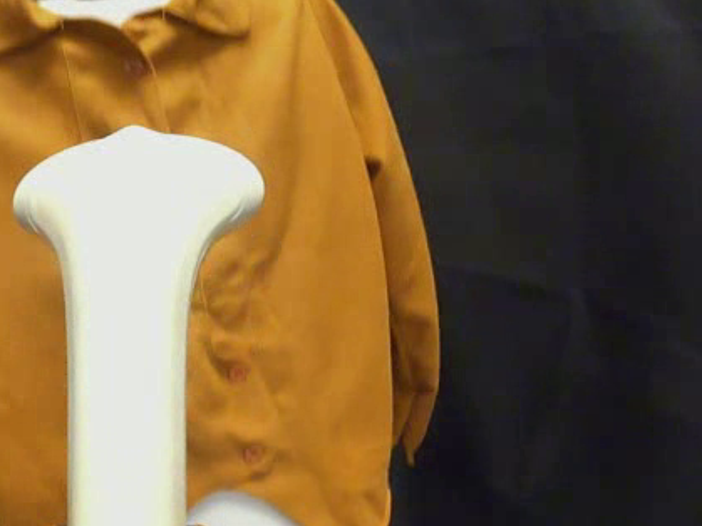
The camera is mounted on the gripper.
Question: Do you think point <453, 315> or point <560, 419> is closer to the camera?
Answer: point <560, 419>

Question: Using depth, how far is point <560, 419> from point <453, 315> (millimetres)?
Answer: 272 mm

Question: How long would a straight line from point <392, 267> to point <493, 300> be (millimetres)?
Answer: 393 mm

